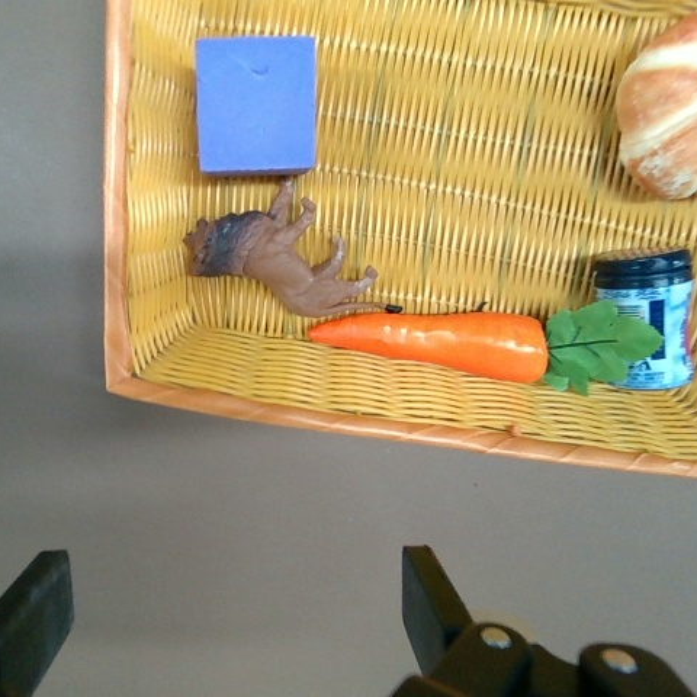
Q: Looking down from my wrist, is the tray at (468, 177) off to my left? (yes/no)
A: no
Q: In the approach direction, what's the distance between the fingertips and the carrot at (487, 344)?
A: roughly 6.9 inches
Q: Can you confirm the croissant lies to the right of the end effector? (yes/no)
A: yes
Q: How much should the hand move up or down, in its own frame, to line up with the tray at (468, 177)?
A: up 5.7 inches
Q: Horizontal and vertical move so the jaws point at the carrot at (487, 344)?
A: right 5.4 inches / up 1.7 inches
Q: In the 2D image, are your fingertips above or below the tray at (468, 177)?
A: below
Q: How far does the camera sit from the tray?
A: roughly 13.5 inches
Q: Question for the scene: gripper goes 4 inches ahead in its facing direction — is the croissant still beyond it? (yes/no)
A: yes
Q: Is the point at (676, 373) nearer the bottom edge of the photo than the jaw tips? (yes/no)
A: no
